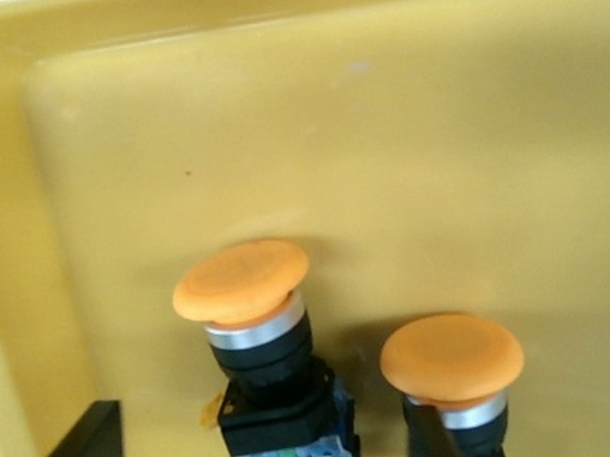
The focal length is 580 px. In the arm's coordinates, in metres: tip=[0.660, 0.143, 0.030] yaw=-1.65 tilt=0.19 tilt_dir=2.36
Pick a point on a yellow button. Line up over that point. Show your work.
Yellow button: at (275, 375)
Spot straight below the gripper: (269, 424)
Offset right in the image: about 0.002 m
Offset up in the image: about 0.016 m
Image right, in the arm's axes = (cos(yaw), sin(yaw)) = (cos(-1.65), sin(-1.65)) = (-0.079, -0.997)
Image up, in the arm's axes = (-sin(yaw), cos(yaw)) = (0.997, -0.079)
Move = offset right * image right + offset up * image up = 0.002 * (-0.079, -0.997) + 0.016 * (0.997, -0.079) = (0.016, -0.003) m
Target = tip + move = (0.660, 0.143) + (0.016, -0.003) = (0.676, 0.140) m
Distance to move = sqrt(0.016^2 + (-0.003)^2) = 0.016 m
Lined up before the move (within 0.02 m)? 0.016 < 0.02, so yes
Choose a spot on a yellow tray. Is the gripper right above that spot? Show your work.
Yellow tray: at (499, 77)
Spot straight below the gripper: (269, 424)
Offset right in the image: about 0.062 m
Offset up in the image: about 0.095 m
Image right, in the arm's axes = (cos(yaw), sin(yaw)) = (cos(-1.65), sin(-1.65)) = (-0.079, -0.997)
Image up, in the arm's axes = (-sin(yaw), cos(yaw)) = (0.997, -0.079)
Move = offset right * image right + offset up * image up = 0.062 * (-0.079, -0.997) + 0.095 * (0.997, -0.079) = (0.090, -0.069) m
Target = tip + move = (0.660, 0.143) + (0.090, -0.069) = (0.750, 0.074) m
Distance to move = sqrt(0.090^2 + (-0.069)^2) = 0.113 m
Lined up (within 0.02 m)? 0.113 >= 0.02, so no
